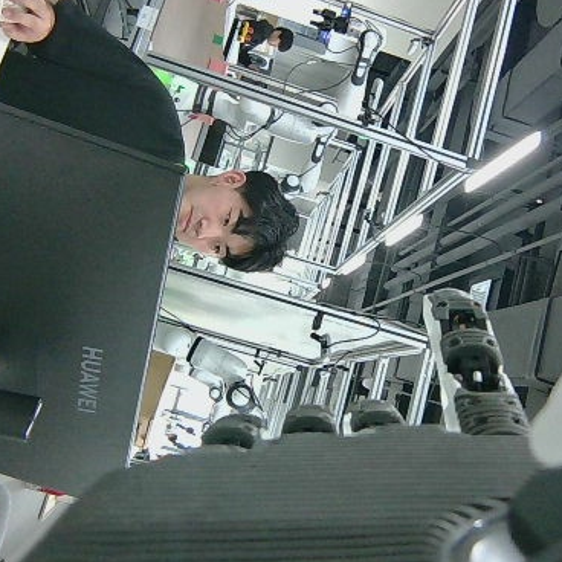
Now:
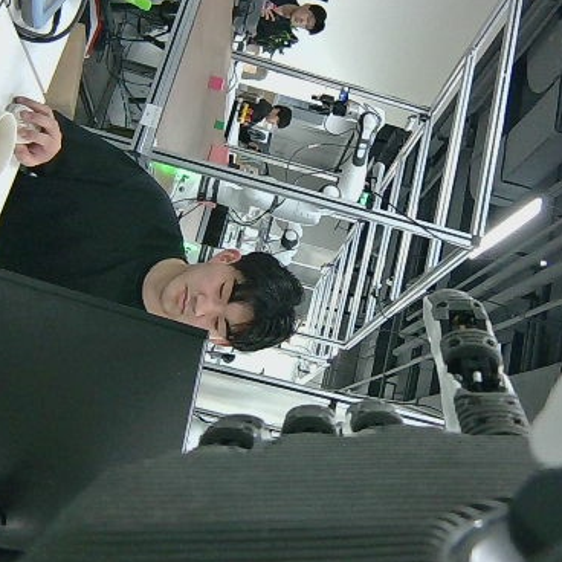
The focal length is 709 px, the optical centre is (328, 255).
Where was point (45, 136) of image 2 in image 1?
[34, 18]
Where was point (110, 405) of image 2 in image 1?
[89, 243]
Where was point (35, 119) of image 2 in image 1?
[24, 0]
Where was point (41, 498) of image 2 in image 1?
[21, 342]
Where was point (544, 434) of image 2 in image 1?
on the gripper
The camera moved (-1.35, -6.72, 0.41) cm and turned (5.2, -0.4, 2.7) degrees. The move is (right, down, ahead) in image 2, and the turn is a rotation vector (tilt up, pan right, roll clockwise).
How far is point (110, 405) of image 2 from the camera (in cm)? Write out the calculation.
Match in image 1: (89, 243)
Lens distortion: small
Without the rotation = (89, 243) rotated by (-5.2, 0.4, -2.7) degrees = (95, 319)
Disparity in y = 319 - 405 = -86 px
Pixels from centre = 319 - 255 = 64 px
Depth = (focal length * move down - pixels from centre * move ahead) / disparity = (709 * (-6.72) - 64 * 0.41) / (-86) = (-4764.48 - 26.24) / (-86) = -4790.72 / (-86) = 55.7 cm
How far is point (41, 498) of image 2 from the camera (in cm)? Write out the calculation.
Match in image 1: (21, 342)
Lens distortion: small
Without the rotation = (21, 342) rotated by (-5.2, 0.4, -2.7) degrees = (28, 422)
Disparity in y = 422 - 498 = -76 px
Pixels from centre = 422 - 255 = 167 px
Depth = (focal length * move down - pixels from centre * move ahead) / disparity = (709 * (-6.72) - 167 * 0.41) / (-76) = (-4764.48 - 68.47) / (-76) = -4832.95 / (-76) = 63.6 cm
